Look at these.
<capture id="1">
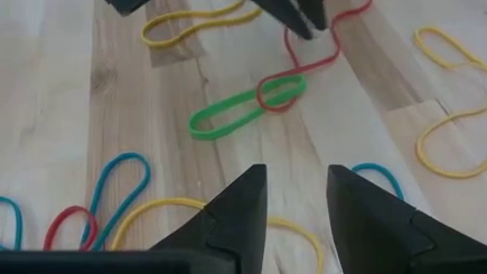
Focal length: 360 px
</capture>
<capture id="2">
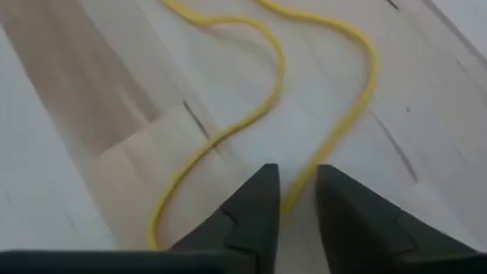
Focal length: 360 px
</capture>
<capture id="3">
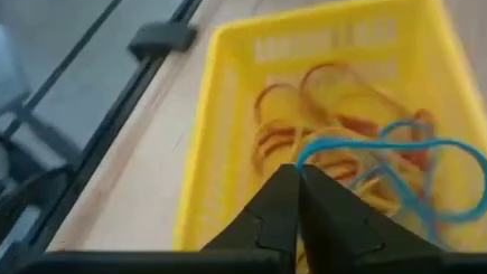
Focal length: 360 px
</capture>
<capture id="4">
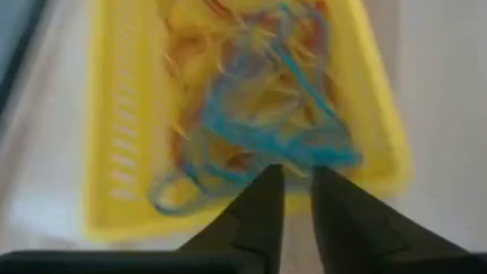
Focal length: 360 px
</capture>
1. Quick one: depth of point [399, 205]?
6.0 inches
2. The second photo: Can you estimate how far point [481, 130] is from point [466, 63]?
0.8 inches
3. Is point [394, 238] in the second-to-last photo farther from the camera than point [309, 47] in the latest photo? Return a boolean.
false
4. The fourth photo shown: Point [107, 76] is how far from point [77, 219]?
3.1 inches
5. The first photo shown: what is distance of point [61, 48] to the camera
11.1 inches
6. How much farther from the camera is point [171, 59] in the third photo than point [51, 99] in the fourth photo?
2.3 inches
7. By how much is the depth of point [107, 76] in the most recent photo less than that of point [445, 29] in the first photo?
3.0 inches
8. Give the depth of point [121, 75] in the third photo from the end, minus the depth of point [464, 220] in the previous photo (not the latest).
-1.2 inches
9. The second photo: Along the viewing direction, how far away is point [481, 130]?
3.8 inches
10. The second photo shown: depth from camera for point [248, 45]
4.2 inches
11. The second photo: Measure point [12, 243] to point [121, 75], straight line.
2.0 inches
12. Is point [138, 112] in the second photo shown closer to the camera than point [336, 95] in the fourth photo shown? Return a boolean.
true
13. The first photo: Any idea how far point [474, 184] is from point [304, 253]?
3.8 inches
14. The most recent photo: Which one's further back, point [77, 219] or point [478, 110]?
point [77, 219]
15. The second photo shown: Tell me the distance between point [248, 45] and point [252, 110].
0.8 inches
